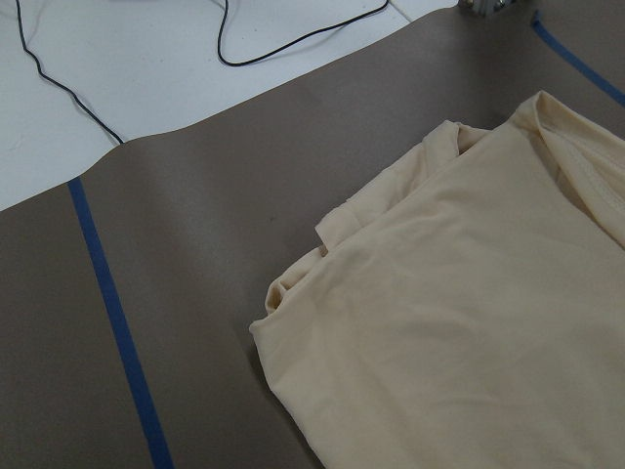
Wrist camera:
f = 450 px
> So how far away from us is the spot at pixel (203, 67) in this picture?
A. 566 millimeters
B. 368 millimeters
A
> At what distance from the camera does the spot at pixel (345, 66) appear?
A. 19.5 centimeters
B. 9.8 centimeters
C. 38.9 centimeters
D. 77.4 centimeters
C
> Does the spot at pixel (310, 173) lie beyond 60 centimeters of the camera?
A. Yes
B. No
B
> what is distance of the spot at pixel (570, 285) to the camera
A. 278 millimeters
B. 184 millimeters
A
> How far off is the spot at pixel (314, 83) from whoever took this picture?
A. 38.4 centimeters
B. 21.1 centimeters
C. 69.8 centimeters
A
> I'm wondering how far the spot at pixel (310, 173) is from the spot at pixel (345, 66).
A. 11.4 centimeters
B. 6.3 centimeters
A
